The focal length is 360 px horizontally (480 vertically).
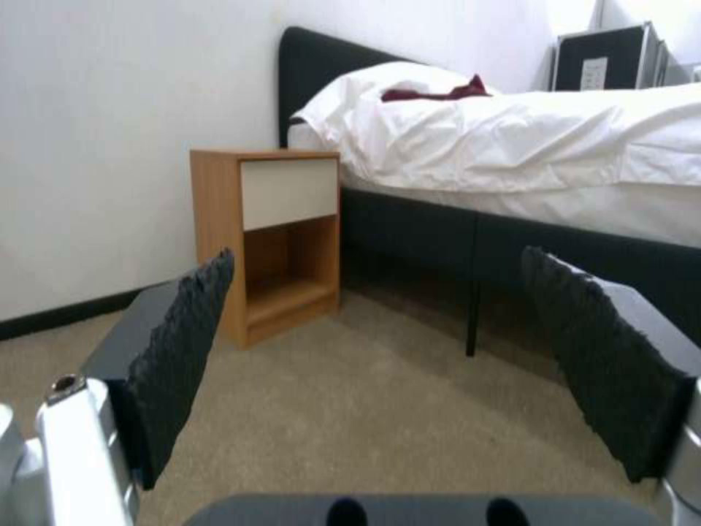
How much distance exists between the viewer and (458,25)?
2571 mm

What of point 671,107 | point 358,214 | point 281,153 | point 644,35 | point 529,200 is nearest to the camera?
point 671,107

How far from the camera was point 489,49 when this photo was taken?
9.569 ft

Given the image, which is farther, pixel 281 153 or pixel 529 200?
pixel 281 153

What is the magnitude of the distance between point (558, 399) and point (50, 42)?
5.310 feet

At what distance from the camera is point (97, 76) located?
1162 mm

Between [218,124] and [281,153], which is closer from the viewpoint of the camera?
[281,153]

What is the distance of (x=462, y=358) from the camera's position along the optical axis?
1.046m

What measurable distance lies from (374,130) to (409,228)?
0.284 m

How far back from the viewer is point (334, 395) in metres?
0.891

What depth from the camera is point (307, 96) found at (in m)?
1.684

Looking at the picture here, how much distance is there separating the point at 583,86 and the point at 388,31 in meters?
2.437

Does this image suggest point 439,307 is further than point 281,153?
Yes

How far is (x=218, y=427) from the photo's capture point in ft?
2.578

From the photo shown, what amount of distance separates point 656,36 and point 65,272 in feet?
15.137

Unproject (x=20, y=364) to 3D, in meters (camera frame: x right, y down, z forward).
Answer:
(-0.901, 0.207, 0.973)

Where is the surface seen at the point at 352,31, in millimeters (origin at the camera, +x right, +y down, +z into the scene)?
(11, -925, 1888)

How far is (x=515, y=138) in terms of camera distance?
0.903 m

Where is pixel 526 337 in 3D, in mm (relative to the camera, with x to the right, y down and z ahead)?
(568, 181, 1148)

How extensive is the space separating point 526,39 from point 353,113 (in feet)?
9.308

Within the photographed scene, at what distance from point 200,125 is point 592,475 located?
58.14 inches

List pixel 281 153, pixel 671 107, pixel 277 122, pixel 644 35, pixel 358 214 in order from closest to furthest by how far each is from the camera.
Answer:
pixel 671 107, pixel 281 153, pixel 358 214, pixel 277 122, pixel 644 35

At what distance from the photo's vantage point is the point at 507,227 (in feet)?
3.079
